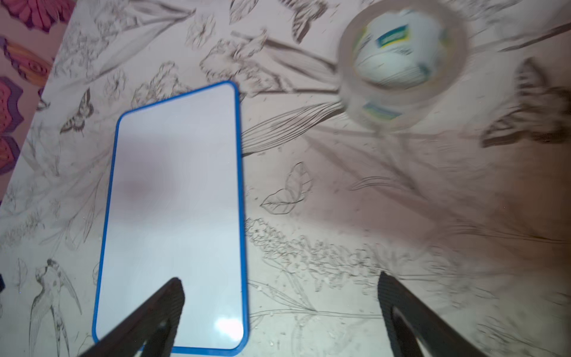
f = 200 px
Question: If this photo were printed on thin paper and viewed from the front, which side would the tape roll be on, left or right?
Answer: Right.

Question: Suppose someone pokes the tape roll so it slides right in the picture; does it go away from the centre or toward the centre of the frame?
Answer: Away from the centre.

